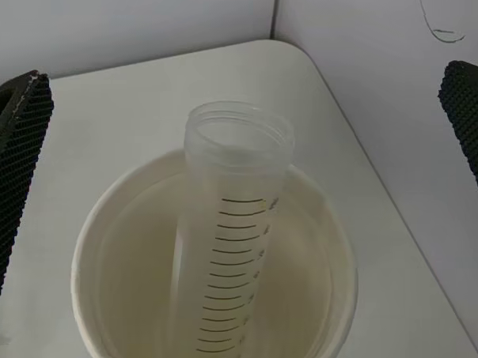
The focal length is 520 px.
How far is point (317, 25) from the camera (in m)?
0.295
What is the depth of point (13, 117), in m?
0.106
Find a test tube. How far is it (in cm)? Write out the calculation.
Position in the image: (214, 246)
Endpoints: (176, 234), (268, 242)
Span in pixels = sqrt((268 - 176)^2 + (242 - 234)^2) = 92 px
Physical span: about 2.8 cm
Depth = focal length * physical span / span in pixels = 520 * 2.8 / 92 = 15.8 cm
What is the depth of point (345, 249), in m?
0.143
